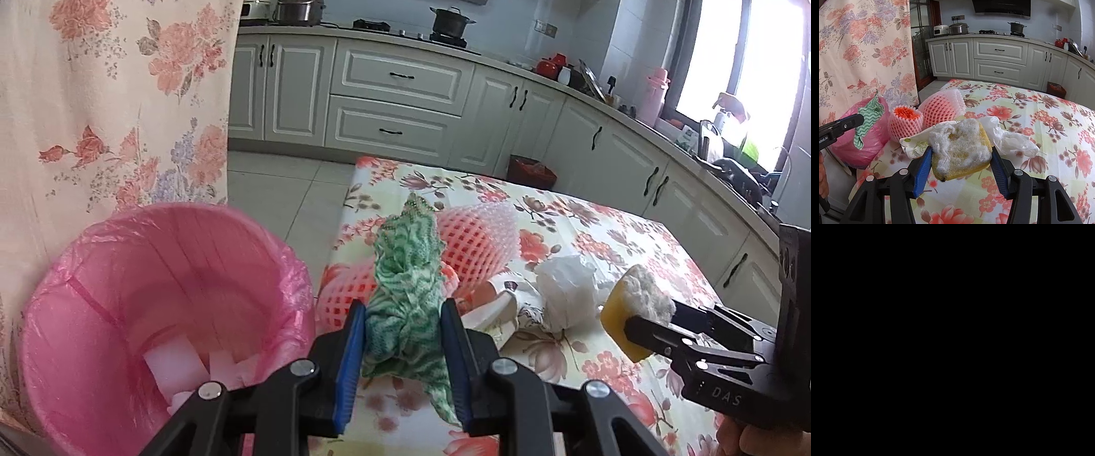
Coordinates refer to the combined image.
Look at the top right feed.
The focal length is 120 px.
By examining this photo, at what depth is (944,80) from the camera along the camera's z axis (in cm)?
206.0

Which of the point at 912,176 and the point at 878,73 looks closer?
the point at 912,176

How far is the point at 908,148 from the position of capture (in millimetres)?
226

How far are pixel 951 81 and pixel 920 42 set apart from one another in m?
1.873

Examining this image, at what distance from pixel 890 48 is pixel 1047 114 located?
0.742 metres

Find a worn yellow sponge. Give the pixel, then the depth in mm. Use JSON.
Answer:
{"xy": [960, 146], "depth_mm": 109}

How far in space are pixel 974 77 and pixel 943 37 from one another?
0.786 metres

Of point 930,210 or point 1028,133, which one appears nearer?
point 930,210

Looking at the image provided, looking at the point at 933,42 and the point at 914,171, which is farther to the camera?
the point at 933,42

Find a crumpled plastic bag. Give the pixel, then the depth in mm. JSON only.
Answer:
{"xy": [1010, 139], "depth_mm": 196}

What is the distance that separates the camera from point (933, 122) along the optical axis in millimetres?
265

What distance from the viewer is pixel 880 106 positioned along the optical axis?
185 mm

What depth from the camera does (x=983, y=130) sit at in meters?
0.121

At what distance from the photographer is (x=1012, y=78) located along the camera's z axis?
149.8 cm

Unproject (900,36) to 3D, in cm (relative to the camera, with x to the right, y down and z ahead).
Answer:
(-31.6, -43.0, 52.0)

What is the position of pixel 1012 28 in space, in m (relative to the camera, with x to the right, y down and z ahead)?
(0.773, -1.218, 1.270)

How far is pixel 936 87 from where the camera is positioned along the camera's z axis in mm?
1927

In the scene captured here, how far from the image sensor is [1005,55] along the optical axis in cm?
136.2

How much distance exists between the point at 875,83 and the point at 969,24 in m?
1.973
